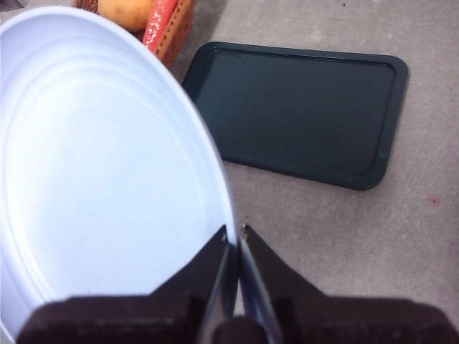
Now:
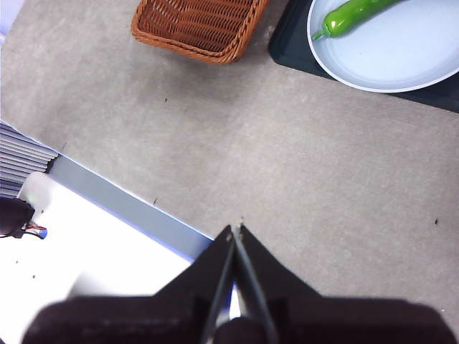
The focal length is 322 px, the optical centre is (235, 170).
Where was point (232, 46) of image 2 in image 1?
hidden
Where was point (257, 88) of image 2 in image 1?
hidden
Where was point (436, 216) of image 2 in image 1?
hidden
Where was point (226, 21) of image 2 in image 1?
hidden
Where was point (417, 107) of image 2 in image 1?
[312, 187]
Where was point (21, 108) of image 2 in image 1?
out of view
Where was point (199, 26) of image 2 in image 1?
hidden
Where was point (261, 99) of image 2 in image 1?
hidden
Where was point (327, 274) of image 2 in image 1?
out of view
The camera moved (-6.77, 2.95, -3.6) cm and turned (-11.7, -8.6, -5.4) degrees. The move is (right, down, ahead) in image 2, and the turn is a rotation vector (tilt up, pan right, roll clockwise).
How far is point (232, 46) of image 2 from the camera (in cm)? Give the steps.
In image 1: hidden, so can't triangulate
Depth ≈ 39.7 cm
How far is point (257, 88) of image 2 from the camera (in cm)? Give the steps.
In image 1: hidden, so can't triangulate
Depth ≈ 44.6 cm
